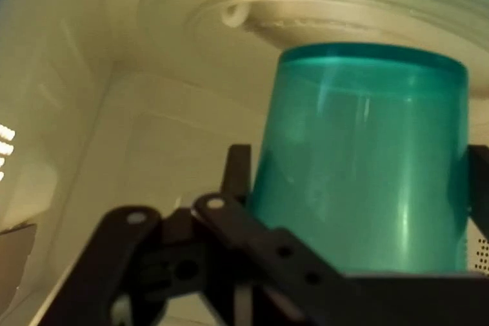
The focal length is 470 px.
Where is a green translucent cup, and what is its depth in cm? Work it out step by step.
Pixel: (366, 160)
Edges: (260, 155), (467, 160)
Span in the image = √((467 − 260)² + (160 − 155)²) = 207 px
Real span ≈ 6.7 cm
Depth = focal length × real span / span in the image = 470 × 6.7 / 207 = 15.2 cm
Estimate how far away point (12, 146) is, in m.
0.172
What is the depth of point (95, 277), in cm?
9.2
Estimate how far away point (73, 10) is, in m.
0.195
